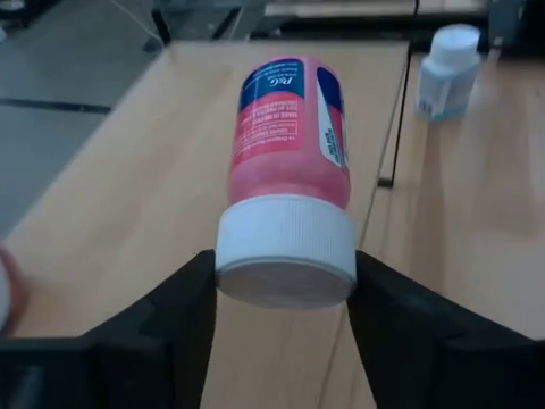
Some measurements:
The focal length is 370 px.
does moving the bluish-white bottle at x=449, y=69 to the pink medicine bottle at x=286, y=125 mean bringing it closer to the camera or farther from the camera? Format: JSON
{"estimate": "closer"}
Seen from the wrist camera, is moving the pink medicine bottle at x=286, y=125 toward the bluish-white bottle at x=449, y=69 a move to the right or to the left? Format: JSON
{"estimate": "right"}
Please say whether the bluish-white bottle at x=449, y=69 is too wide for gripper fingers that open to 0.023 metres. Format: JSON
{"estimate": true}
